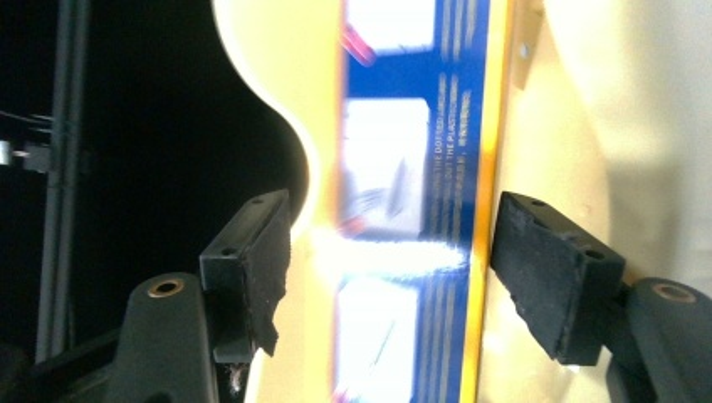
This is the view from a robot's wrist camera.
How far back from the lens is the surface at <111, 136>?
72.0 centimetres.
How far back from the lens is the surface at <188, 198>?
70.3 centimetres.
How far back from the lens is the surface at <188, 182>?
69.8 centimetres.
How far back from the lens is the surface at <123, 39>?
69.2 centimetres.
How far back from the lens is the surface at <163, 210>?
73.0 centimetres.
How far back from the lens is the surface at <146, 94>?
70.1 centimetres.
